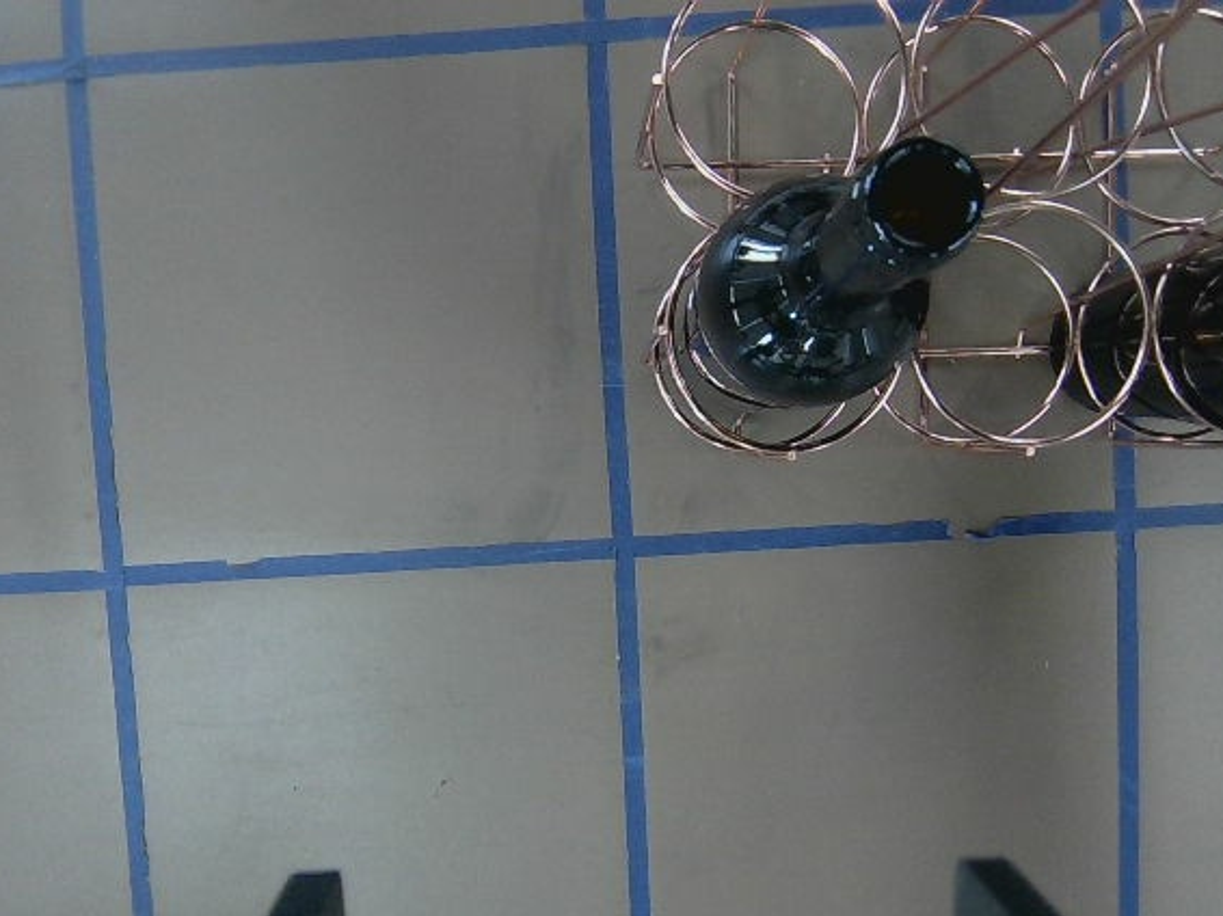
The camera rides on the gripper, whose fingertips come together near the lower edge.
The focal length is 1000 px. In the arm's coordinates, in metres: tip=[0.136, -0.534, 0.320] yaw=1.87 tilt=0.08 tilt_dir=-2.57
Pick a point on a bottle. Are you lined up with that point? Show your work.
Bottle: pixel (811, 290)
Spot straight below the gripper: (611, 631)
Error right in the picture ≈ 0.052 m
Error up in the picture ≈ 0.119 m
Picture right, in the arm's axes = (cos(yaw), sin(yaw)) = (cos(1.87), sin(1.87)) = (-0.295, 0.956)
Picture up, in the arm's axes = (-sin(yaw), cos(yaw)) = (-0.956, -0.295)
Move = error right × picture right + error up × picture up = 0.052 × (-0.295, 0.956) + 0.119 × (-0.956, -0.295) = (-0.129, 0.015) m
New position = tip + move = (0.136, -0.534) + (-0.129, 0.015) = (0.007, -0.519) m
Length of the move = √((-0.129)² + 0.015²) = 0.130 m
Lined up (within 0.02 m)? 0.130 ≥ 0.02, so no
